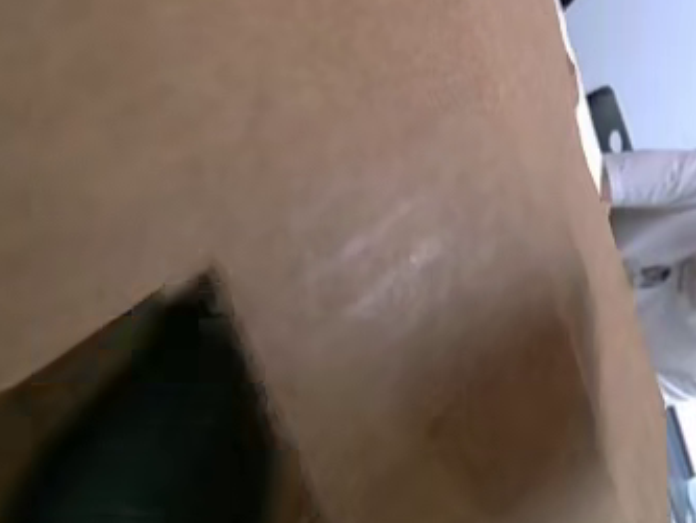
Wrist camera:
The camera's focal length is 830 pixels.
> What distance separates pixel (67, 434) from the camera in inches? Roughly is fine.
3 inches
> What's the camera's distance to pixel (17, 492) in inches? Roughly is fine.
3 inches
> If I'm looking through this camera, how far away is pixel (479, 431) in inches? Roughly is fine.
4 inches
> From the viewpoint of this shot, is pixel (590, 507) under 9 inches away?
yes
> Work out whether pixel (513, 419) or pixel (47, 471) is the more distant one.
pixel (513, 419)
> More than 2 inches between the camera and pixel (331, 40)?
yes
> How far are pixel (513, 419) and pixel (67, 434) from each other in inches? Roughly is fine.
2 inches
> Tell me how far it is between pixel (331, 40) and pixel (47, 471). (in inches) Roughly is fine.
2 inches
